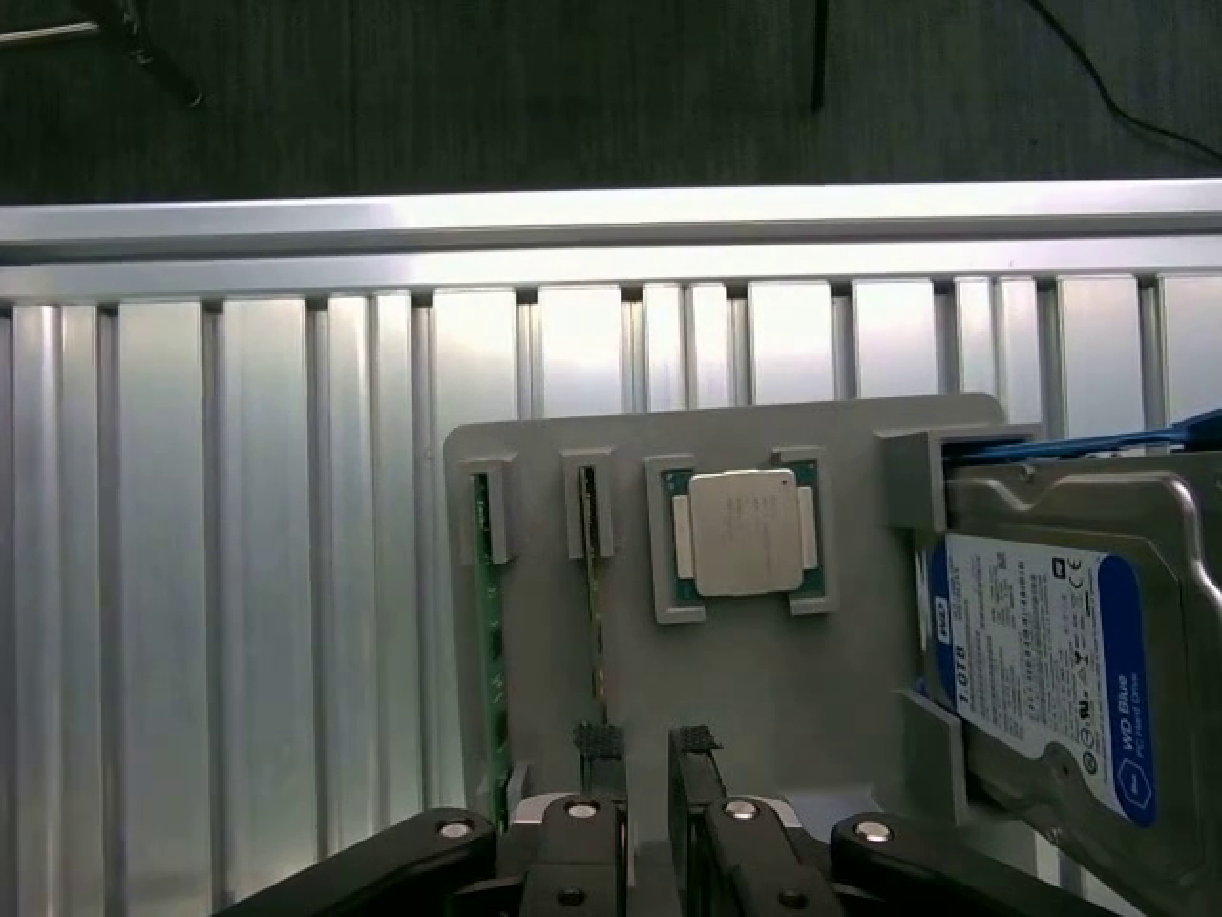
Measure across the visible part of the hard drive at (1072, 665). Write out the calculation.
Real span ≈ 9.9 cm
Opposite edges: (1072, 461), (1072, 854)
Span in the image = 854 − 461 = 393 px
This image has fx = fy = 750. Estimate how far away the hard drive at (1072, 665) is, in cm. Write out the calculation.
Distance = focal length × real span / span in the image = 750 × 9.9 / 393 = 18.9 cm
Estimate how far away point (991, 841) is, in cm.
27.3
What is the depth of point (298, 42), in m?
1.14
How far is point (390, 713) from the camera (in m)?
0.28
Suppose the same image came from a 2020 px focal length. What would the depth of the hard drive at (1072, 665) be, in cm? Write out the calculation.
Distance = focal length × real span / span in the image = 2020 × 9.9 / 393 = 50.9 cm
